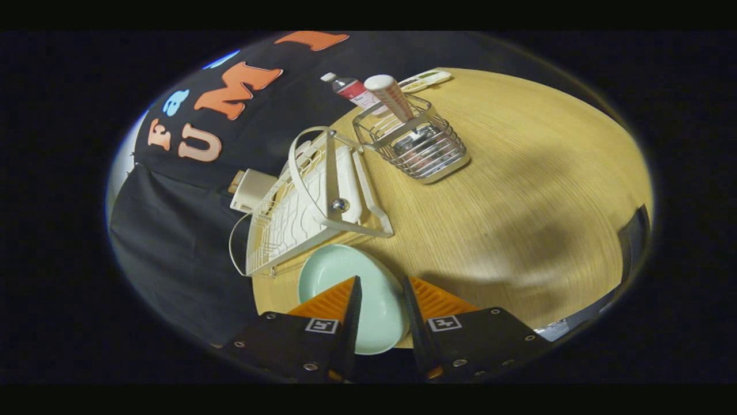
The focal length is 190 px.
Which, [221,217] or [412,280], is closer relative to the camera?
[412,280]

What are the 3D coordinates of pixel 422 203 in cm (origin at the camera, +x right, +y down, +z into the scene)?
(5.9, -1.6, 22.4)

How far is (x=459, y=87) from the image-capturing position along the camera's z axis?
24.1cm

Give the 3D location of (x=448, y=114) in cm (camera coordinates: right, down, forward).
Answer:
(11.8, -18.3, 24.3)

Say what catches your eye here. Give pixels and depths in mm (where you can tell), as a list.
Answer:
- plastic bottle (350, 87): 305 mm
- pale mint plate (376, 305)
- white dish rack (287, 213): 471 mm
- white box (251, 189): 571 mm
- wire basket (429, 153)
- spoon (391, 97)

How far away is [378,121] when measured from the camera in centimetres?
37.0

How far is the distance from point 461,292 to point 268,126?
2.608 ft

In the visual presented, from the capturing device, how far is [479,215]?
0.172m

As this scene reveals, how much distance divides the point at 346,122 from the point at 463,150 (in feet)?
1.311

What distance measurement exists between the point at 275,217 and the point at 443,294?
0.547m

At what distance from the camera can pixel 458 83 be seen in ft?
0.805

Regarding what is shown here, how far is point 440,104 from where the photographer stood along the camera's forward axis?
26.2cm

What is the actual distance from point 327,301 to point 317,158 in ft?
1.574

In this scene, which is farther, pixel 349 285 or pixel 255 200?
pixel 255 200

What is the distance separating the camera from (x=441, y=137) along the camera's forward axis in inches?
6.72

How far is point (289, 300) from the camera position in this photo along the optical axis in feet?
1.106

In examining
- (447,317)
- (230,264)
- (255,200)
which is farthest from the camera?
(230,264)

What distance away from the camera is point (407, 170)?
20.6 centimetres
